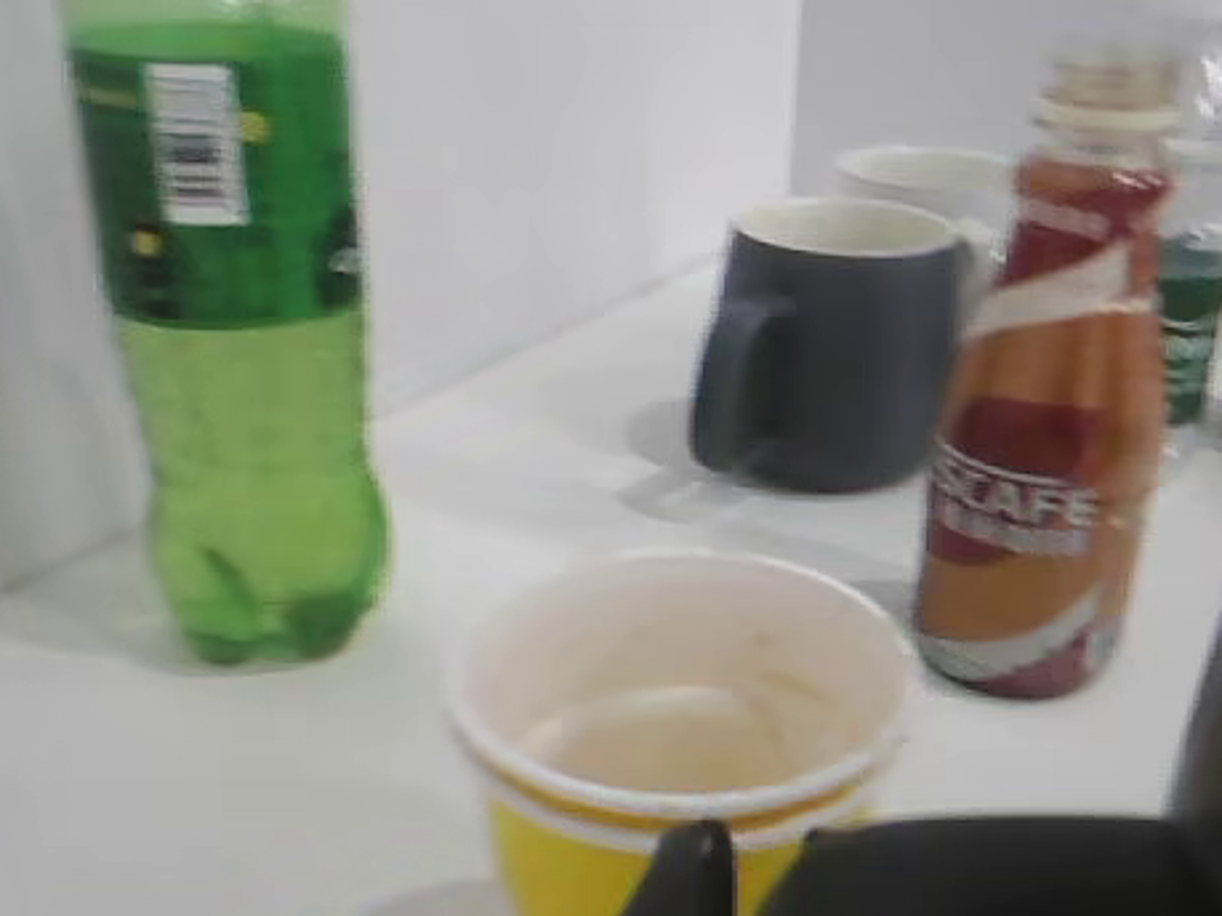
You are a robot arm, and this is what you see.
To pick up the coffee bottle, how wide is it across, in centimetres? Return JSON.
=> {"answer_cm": 4.8}
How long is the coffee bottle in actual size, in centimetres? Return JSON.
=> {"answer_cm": 15.6}
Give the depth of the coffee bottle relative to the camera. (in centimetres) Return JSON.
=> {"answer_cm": 30.9}
